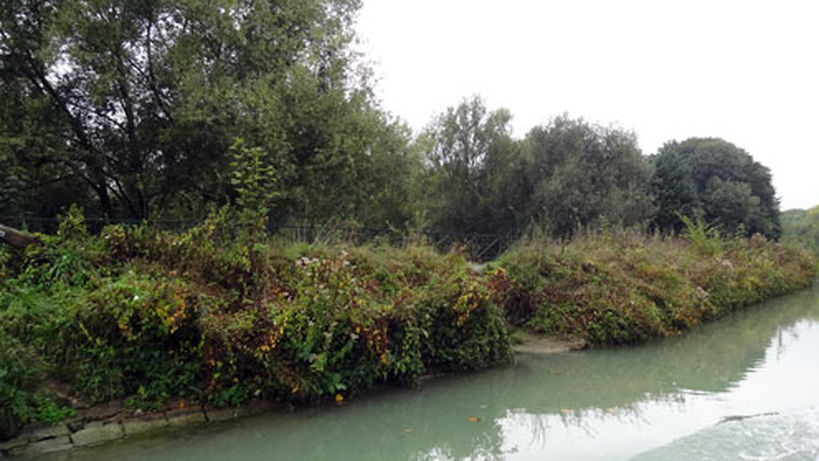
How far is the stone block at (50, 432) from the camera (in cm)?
467.2
